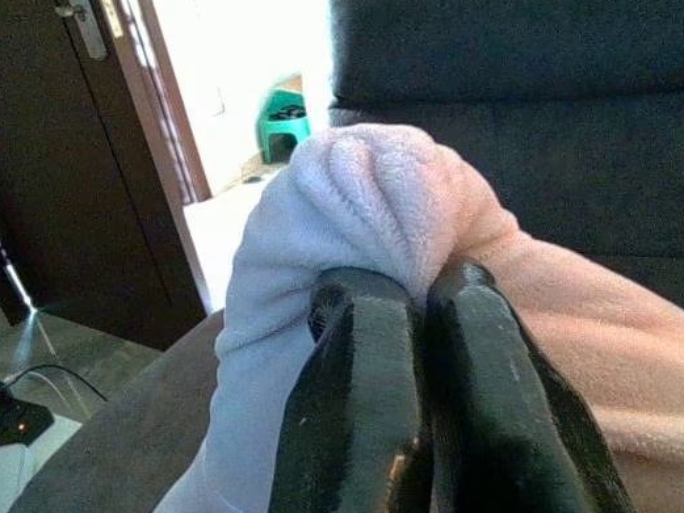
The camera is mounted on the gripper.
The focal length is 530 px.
Operator: Which one is farther, camera-wise: the spot at (385, 172) or the spot at (478, 12)?
Robot: My answer is the spot at (478, 12).
Operator: Can you tell me whether the spot at (601, 412) or the spot at (167, 458) is closer to the camera?
Robot: Going with the spot at (601, 412).
Operator: camera to the spot at (596, 373) distance pls
I need it in cm. No need to be exact.
Robot: I'd say 10 centimetres.
Operator: How far does the camera sit from the spot at (24, 386)? I need it in cm. No need to be exact.
Robot: I'd estimate 96 centimetres.
